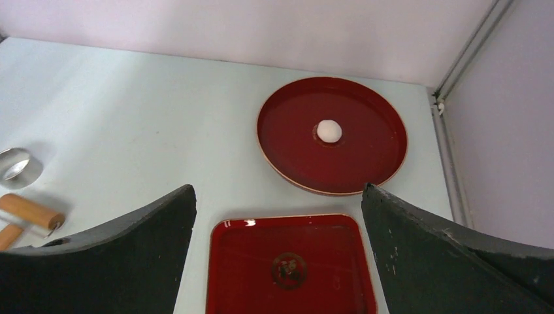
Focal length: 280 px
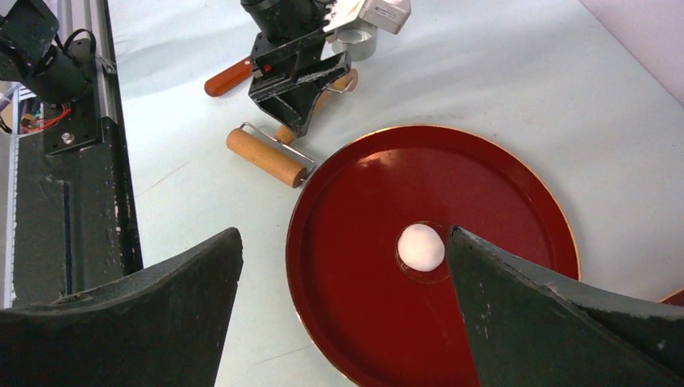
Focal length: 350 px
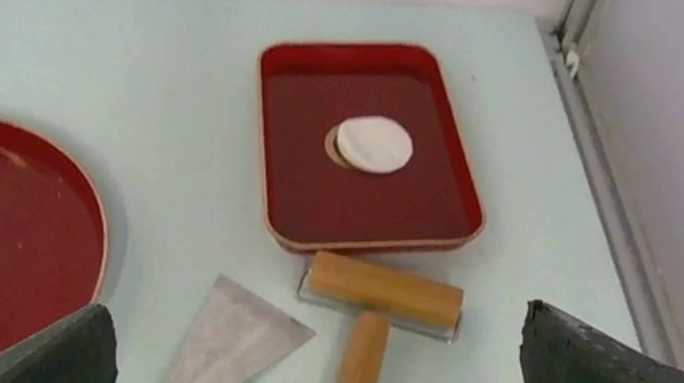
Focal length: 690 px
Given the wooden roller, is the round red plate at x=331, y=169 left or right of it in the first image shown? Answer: Right
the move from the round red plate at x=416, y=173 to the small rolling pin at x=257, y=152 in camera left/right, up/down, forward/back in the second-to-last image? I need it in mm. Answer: 192 mm to the left; 25 mm up; 6 mm back
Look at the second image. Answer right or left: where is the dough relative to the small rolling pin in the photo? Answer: Right
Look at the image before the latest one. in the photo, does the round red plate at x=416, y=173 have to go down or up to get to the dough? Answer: Down
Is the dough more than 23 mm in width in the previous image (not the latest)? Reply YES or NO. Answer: YES
